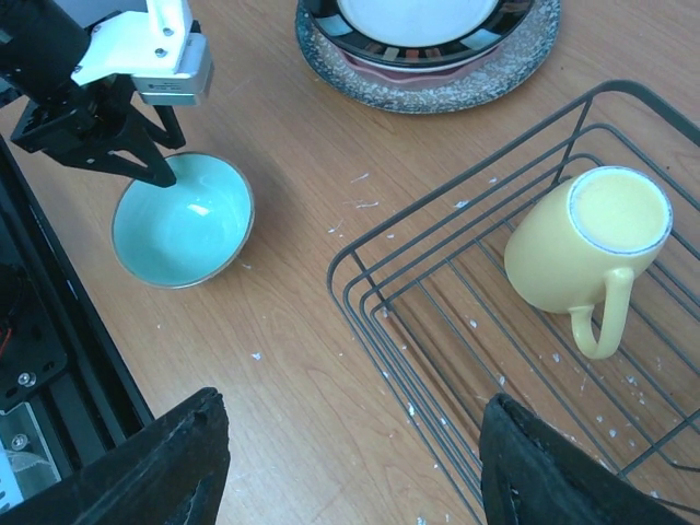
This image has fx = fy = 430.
### Taking the pale mint-green bowl located at (178, 234) as the reference point, is the speckled grey-rimmed plate located at (523, 51) to the right or to the left in the picture? Answer in JSON.
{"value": "right"}

### Horizontally, relative to the pale mint-green bowl located at (178, 234), is the black dish rack located at (423, 295) left or right in the picture? Answer in JSON.
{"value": "right"}

### The speckled grey-rimmed plate located at (523, 51) doesn't move, so does the yellow mug have to travel farther from the camera or closer to the camera to get to it? Answer in JSON.
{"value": "farther"}

### Determine if the yellow mug sits right or left of the black dish rack located at (423, 295) in the picture. Answer in JSON.
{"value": "right"}

### Is the yellow mug positioned nearer to the camera than the black dish rack located at (423, 295), or farther away from it? Answer with closer or farther. Answer in JSON.
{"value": "closer"}

### To get to the speckled grey-rimmed plate located at (523, 51), what vertical direction in the photo does the yellow mug need to move in? Answer in JSON.
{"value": "up"}

### Considering only the vertical axis of the image, is the speckled grey-rimmed plate located at (523, 51) down or up from the pale mint-green bowl located at (178, 234)? Answer in JSON.
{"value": "up"}

